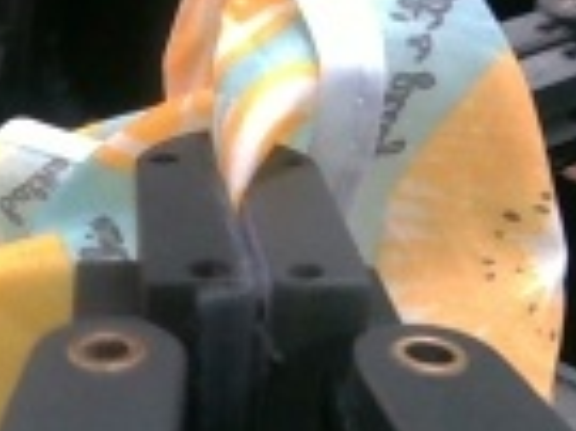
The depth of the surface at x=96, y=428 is 0.064 metres.
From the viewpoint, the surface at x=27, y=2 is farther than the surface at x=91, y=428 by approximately 1.560 metres.
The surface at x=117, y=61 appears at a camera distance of 1.744 metres.
